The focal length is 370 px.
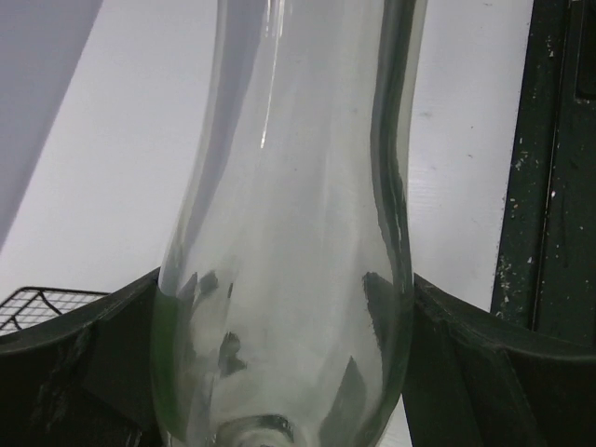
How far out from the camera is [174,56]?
56.1cm

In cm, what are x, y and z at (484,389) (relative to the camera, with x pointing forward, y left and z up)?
(6.9, -3.5, -3.1)

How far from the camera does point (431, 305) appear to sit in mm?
98

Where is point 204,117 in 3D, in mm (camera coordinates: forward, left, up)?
(503, 133, 152)

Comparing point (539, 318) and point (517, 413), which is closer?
point (517, 413)

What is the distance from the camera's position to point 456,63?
0.391 m

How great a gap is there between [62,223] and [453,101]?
0.566 m

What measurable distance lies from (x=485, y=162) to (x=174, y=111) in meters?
0.417

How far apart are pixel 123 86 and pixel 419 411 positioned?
64.5cm

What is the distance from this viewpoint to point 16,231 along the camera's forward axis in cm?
58.8

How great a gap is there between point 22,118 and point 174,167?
0.314 m

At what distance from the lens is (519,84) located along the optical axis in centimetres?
36.2

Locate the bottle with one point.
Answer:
(289,233)

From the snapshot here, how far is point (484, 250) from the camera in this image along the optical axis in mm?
334

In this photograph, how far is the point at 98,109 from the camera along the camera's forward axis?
1.954 ft

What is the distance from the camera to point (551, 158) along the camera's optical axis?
0.339 m

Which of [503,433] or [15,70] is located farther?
[15,70]

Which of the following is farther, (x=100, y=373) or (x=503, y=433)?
(x=100, y=373)
